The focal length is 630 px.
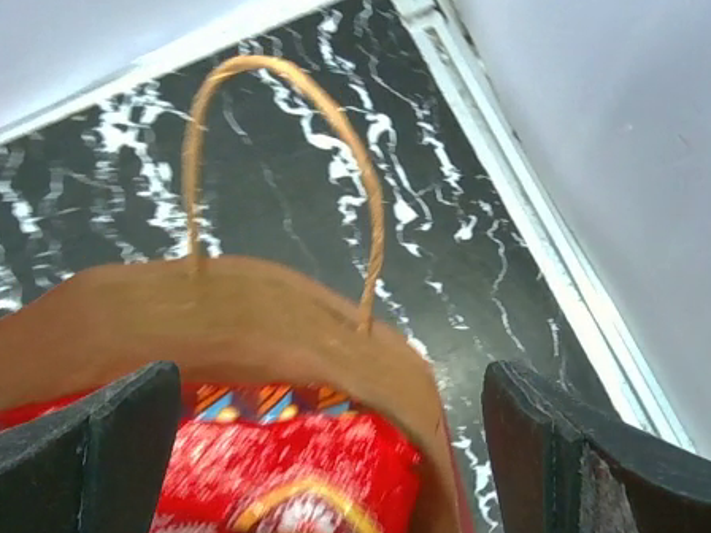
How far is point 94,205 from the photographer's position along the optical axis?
0.494 meters

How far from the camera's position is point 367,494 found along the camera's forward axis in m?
0.260

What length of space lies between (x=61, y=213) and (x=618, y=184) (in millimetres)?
411

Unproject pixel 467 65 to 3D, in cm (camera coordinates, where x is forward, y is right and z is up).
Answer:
(51.8, 9.2, 16.4)

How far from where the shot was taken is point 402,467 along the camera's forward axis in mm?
265

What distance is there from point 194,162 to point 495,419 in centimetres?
41.1

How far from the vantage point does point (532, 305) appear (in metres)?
0.455

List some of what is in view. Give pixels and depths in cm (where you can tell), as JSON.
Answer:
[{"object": "cord handle", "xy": [286, 154]}, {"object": "large red packet", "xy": [278, 529], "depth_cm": 26.2}]

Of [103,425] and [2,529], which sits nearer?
[2,529]

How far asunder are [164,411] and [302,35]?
45.0 cm

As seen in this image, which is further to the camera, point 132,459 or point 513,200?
point 513,200

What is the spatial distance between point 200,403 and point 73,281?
0.261ft

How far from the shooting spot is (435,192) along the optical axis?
483mm

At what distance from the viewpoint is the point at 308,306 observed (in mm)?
247

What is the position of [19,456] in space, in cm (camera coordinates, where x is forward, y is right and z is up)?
(8.5, -4.7, -2.6)

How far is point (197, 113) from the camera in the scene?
1.677 feet

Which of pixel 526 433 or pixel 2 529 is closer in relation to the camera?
pixel 2 529

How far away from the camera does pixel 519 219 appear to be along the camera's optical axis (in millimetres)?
477
